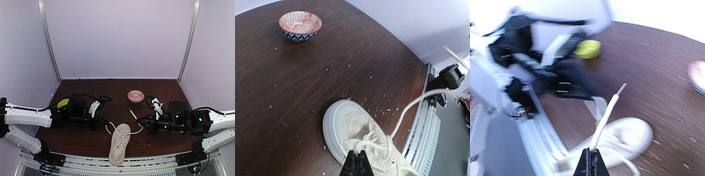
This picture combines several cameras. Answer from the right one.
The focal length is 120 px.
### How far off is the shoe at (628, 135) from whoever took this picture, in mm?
262 millimetres.

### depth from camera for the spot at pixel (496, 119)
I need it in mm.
544 millimetres.

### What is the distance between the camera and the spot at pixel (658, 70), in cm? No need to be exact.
39 centimetres.

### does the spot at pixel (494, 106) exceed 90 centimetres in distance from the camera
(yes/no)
No.

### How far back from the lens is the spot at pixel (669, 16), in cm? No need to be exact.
47 centimetres.

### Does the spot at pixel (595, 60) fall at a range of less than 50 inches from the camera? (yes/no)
Yes.

